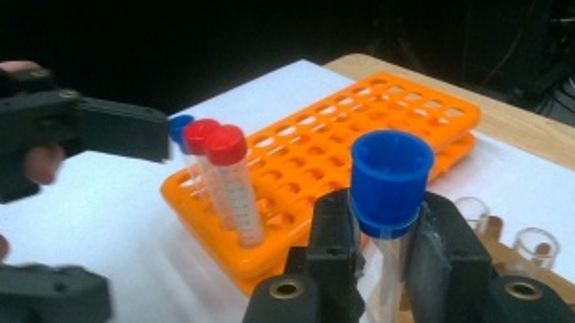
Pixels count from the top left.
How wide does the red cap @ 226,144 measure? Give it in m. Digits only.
0.021
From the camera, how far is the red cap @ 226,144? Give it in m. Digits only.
0.201
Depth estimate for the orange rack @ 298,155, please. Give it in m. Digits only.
0.321
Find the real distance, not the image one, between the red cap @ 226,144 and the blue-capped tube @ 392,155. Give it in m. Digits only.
0.145
